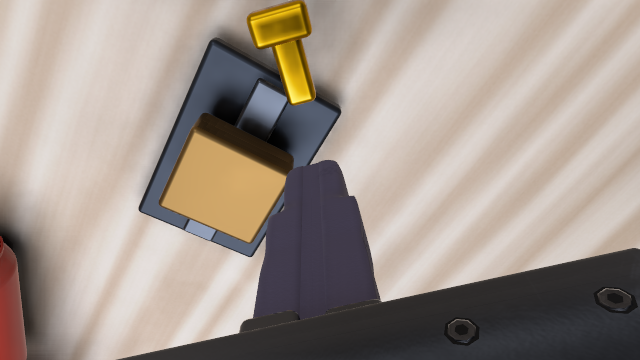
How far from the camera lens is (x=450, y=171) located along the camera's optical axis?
25.7cm

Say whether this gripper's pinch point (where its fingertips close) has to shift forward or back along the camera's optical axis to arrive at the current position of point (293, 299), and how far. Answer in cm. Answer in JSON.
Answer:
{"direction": "back", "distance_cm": 6.5}

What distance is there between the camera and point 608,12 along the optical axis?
0.214 m

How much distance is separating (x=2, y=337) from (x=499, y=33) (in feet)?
1.164

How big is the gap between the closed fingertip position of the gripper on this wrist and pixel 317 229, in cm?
4.4

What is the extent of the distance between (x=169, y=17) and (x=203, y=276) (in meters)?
0.176

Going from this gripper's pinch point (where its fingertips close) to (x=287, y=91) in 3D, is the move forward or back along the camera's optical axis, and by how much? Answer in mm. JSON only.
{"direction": "forward", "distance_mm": 34}

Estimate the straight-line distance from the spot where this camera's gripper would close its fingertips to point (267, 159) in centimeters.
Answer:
6.0

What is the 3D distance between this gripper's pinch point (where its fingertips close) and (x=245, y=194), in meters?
0.069

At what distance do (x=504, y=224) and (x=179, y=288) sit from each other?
23.9 cm

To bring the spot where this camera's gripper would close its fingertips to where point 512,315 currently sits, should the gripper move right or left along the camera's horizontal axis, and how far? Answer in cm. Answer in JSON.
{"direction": "right", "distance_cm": 2.8}

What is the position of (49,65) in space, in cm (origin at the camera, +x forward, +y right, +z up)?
(21.8, -14.8, 6.3)

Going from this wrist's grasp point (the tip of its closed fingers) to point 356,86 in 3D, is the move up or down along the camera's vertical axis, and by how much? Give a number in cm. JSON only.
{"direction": "up", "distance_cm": 5.6}

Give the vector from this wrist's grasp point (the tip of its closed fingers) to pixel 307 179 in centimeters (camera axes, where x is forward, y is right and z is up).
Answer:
(-1.5, -0.4, 0.2)

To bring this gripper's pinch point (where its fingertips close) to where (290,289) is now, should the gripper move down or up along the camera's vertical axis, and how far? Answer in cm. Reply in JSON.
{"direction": "down", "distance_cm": 2.3}

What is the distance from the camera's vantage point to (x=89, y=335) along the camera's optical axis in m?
0.317

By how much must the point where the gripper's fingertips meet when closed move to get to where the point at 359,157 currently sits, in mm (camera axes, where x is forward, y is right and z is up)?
(97, 25, 16)

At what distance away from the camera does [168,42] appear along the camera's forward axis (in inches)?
8.45

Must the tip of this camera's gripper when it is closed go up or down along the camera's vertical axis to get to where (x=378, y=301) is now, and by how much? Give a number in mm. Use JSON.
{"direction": "down", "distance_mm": 22}

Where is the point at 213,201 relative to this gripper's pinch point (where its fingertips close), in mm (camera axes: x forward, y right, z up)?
(58, -56, -9)
